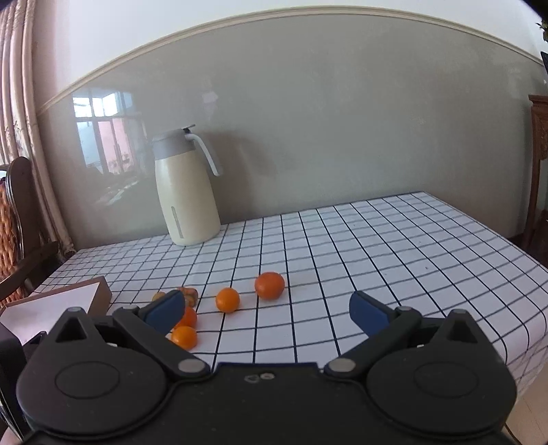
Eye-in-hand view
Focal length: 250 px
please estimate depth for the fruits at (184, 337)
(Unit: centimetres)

28.3

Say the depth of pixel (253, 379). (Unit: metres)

0.053

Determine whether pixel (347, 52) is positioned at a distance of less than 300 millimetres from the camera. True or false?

False.

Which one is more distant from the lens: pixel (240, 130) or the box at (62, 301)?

pixel (240, 130)

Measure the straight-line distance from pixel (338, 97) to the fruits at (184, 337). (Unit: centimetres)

64.0

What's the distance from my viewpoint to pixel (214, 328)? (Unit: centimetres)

32.5

